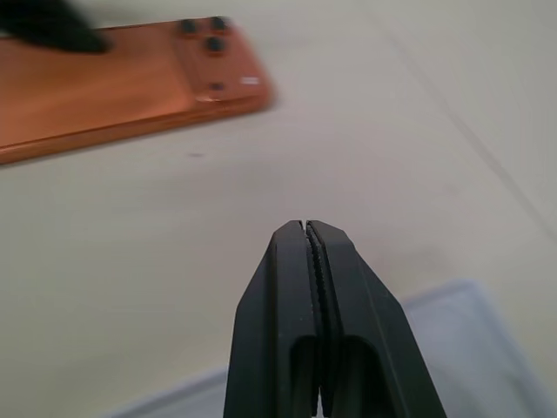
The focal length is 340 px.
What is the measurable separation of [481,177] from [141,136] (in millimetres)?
206

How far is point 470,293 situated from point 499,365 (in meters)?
0.032

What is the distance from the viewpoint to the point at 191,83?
20.5 cm

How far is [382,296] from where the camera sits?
0.067 m

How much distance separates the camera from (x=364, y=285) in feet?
0.223

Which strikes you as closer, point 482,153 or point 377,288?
point 377,288

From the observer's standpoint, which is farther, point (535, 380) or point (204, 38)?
point (204, 38)

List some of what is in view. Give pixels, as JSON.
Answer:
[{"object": "phone", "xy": [114, 79]}]

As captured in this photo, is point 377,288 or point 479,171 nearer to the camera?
point 377,288

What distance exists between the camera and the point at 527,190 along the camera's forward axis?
0.705 feet

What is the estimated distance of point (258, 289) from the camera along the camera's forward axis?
0.070 metres

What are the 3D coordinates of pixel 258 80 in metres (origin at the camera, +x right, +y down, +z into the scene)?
(-0.009, -0.080, 0.214)

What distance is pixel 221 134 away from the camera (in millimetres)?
198

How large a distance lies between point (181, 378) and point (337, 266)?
8.8cm

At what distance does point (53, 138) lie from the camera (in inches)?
6.70

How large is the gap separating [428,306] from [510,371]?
1.66 inches

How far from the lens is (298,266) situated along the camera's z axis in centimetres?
7.1

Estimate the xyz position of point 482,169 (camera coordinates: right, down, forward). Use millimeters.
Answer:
(134, -25, 218)
